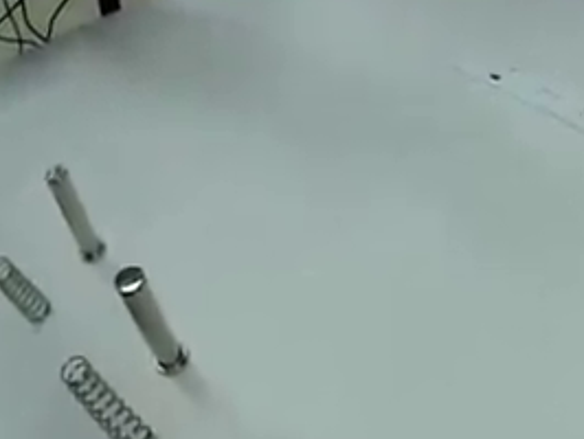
- nearer of the surface at (312, 170) and the surface at (431, 58): the surface at (312, 170)
- farther target (the surface at (475, 396), the surface at (110, 246)): the surface at (110, 246)
- how much farther the surface at (170, 51) is than the surface at (576, 172): 166mm
- Euclidean distance the surface at (110, 246) to the surface at (451, 156): 219mm
- measured depth of the surface at (451, 156): 295mm
- 3D dist the surface at (431, 58) to the surface at (475, 396): 334mm
- 3D distance between the surface at (170, 51) and the surface at (576, 172): 387mm
